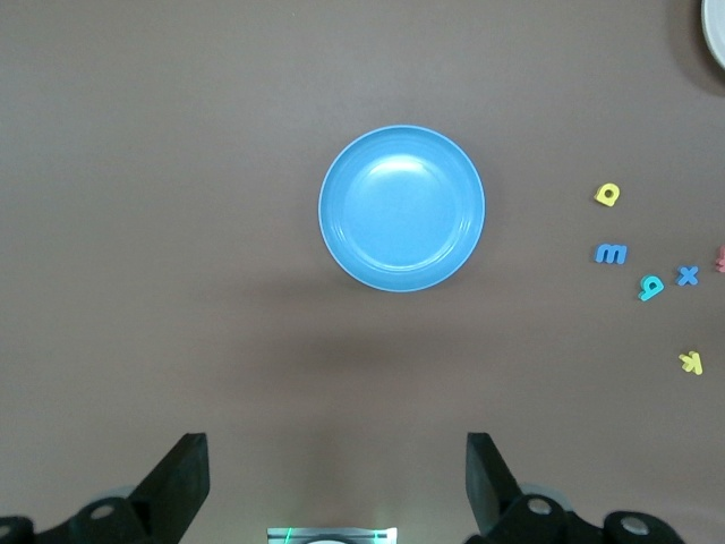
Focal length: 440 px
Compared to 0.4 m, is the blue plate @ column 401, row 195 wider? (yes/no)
No
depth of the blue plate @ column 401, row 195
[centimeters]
53 cm
